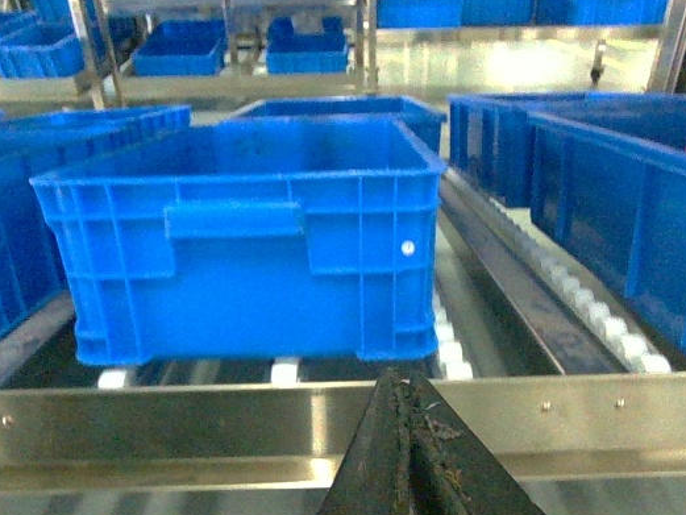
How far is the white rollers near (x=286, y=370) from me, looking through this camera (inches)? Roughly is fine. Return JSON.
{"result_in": 18}
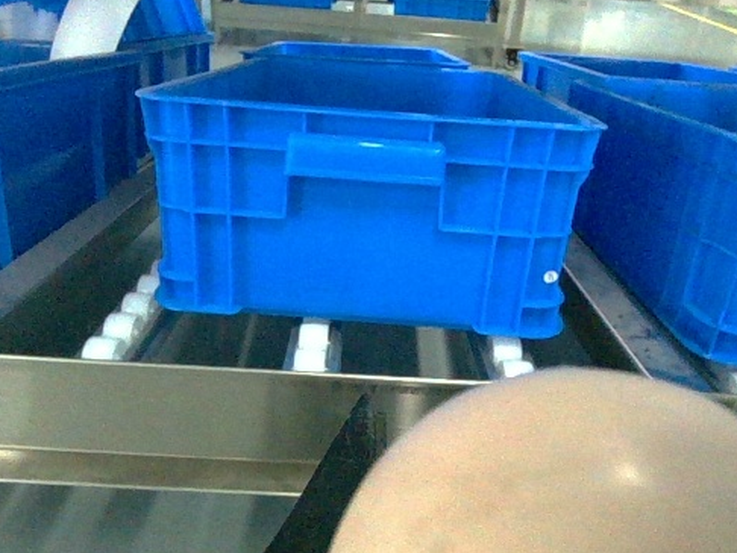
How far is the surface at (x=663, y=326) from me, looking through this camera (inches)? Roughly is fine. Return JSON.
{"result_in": 20}
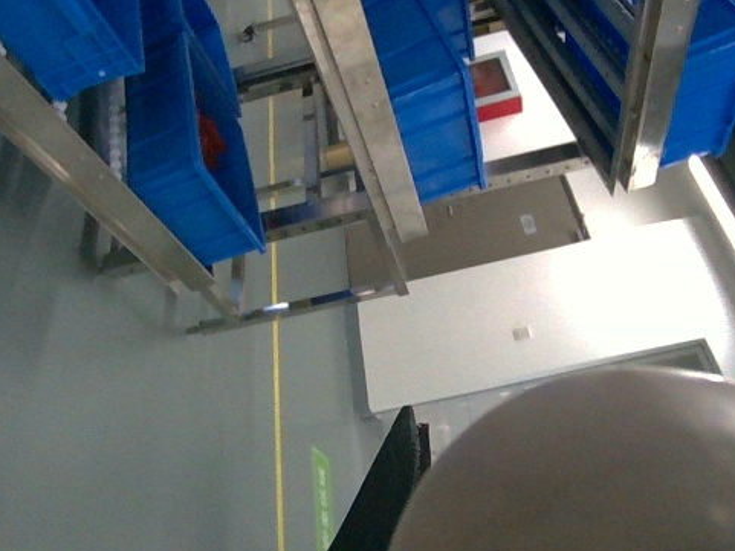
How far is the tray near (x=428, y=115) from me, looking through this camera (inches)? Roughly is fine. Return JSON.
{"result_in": 48}
